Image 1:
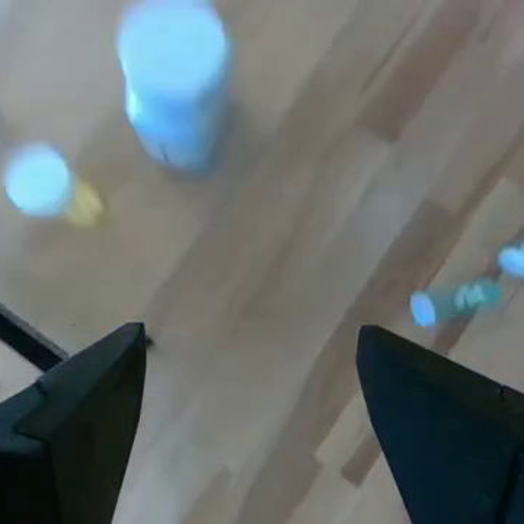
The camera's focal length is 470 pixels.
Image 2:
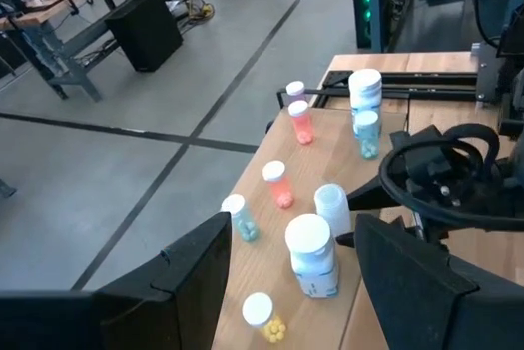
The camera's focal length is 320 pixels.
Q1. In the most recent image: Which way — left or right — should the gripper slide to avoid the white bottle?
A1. left

